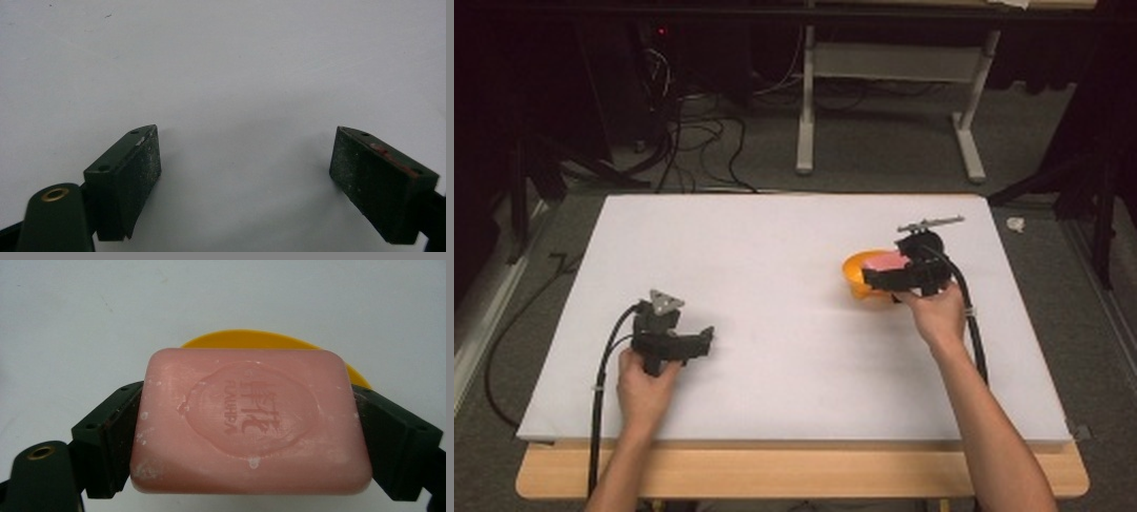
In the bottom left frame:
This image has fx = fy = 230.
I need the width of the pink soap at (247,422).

roughly 4.8 centimeters

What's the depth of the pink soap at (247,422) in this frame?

The depth is 7.2 centimeters.

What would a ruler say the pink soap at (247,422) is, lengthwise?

I'd say 7.3 centimeters.

